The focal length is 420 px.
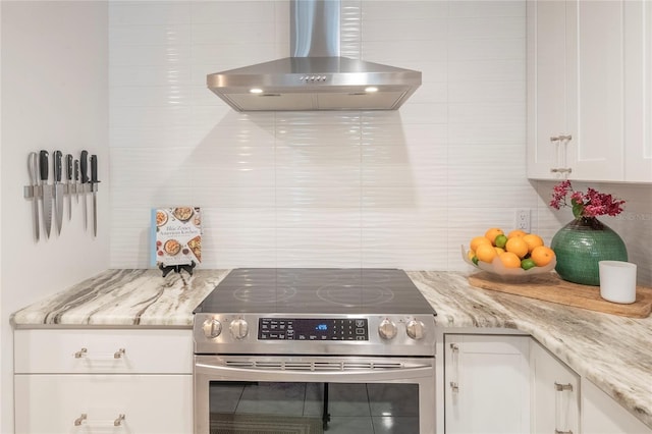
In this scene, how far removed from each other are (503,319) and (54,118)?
5.63ft

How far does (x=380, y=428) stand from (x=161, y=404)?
0.70 metres

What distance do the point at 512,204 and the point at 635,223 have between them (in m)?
0.47

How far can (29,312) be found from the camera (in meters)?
1.34

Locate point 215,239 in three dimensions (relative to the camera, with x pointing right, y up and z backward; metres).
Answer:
(-0.53, -0.11, -2.00)

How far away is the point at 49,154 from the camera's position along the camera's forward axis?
4.99 ft

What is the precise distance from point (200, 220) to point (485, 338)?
1287 millimetres

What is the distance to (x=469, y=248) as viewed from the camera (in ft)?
6.50

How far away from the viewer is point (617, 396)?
0.85 metres

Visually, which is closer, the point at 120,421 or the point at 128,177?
the point at 120,421

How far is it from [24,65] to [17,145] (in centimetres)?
27

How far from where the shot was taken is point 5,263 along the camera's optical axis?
131 centimetres

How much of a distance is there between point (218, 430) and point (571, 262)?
1.38 meters

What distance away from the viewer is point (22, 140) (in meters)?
1.39

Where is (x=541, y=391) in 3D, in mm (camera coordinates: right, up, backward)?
(639, -518, -1241)

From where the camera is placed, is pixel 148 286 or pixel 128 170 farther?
pixel 128 170

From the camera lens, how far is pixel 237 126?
1977mm

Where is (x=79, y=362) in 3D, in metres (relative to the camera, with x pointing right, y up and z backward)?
(-0.79, -0.47, -1.35)

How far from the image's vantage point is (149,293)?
5.18 feet

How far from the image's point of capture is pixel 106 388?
1.35 meters

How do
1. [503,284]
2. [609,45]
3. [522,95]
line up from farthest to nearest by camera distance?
[522,95] → [503,284] → [609,45]

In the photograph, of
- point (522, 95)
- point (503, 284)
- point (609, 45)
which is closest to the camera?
point (609, 45)
